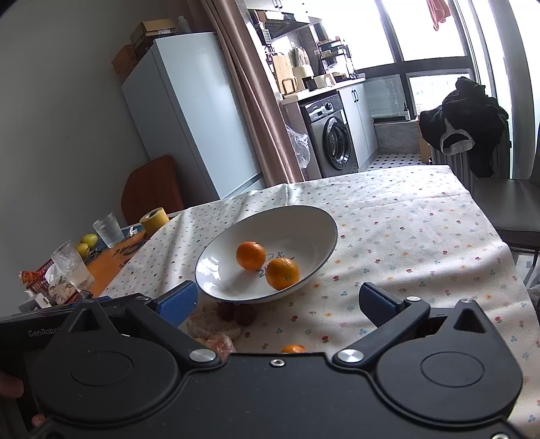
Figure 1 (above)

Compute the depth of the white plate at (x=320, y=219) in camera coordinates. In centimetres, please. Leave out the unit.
36.2
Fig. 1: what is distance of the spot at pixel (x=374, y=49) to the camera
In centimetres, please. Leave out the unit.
212.5
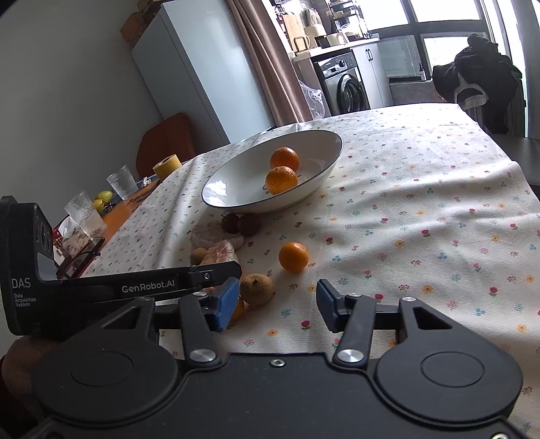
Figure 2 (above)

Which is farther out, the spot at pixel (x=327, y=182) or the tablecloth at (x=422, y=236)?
spot at pixel (x=327, y=182)
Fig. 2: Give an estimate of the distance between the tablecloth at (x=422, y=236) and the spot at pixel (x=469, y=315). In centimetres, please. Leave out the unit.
8.2
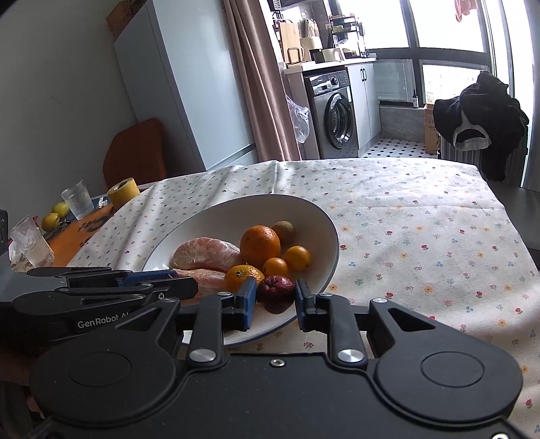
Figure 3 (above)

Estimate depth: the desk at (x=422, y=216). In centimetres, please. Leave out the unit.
26.6
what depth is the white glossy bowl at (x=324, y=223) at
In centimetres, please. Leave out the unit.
24.6
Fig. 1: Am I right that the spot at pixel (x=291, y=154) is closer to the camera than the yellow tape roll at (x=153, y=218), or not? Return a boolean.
false
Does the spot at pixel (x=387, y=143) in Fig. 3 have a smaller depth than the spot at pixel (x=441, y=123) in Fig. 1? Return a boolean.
false
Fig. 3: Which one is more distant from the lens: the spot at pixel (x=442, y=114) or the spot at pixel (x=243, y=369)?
spot at pixel (x=442, y=114)
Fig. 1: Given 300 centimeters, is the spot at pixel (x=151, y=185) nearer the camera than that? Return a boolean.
true
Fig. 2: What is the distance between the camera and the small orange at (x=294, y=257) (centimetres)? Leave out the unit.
20.7
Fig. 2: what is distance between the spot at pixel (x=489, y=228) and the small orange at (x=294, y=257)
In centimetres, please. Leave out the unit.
17.6
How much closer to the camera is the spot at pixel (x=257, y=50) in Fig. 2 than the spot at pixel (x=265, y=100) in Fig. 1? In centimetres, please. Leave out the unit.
17.2
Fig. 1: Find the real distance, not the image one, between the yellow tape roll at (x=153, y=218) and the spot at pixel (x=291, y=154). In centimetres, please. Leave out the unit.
98.2
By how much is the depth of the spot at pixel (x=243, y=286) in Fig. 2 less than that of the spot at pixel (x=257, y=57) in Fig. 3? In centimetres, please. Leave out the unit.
83.4
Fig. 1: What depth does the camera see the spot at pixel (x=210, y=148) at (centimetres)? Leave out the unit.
112.3
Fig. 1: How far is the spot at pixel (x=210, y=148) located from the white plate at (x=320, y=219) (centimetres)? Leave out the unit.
91.8
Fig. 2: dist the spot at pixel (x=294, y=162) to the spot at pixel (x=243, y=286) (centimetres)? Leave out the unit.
20.3
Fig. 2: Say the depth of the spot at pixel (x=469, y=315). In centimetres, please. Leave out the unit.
11.9
